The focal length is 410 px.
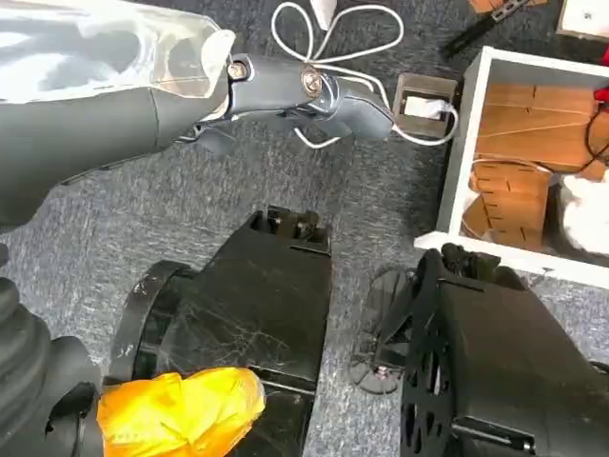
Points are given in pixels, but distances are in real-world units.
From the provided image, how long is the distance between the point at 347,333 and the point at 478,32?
577 mm

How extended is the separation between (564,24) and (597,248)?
395mm

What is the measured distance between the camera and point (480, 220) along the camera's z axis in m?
0.69

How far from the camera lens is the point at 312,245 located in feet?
1.14

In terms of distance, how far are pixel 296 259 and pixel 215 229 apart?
0.47 m

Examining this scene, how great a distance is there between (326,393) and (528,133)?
0.56 meters

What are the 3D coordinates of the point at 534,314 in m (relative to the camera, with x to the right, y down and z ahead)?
(0.167, 0.063, 0.301)

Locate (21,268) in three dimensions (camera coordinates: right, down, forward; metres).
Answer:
(-0.556, 0.079, 0.772)

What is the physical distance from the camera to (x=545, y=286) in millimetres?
696

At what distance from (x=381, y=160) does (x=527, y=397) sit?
1.814ft

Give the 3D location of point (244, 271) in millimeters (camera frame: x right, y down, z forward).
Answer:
(-43, 31, 290)

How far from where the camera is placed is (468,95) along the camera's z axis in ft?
2.17

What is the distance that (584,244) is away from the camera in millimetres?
612

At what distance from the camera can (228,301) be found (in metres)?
0.26

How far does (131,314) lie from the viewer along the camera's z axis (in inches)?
10.03

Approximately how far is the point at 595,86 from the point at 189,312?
712mm

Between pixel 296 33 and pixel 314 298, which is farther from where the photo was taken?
pixel 296 33

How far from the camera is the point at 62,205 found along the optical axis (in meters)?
0.77

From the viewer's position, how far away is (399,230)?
0.74 m

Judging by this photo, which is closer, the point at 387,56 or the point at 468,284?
the point at 468,284

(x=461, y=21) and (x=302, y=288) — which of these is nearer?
(x=302, y=288)
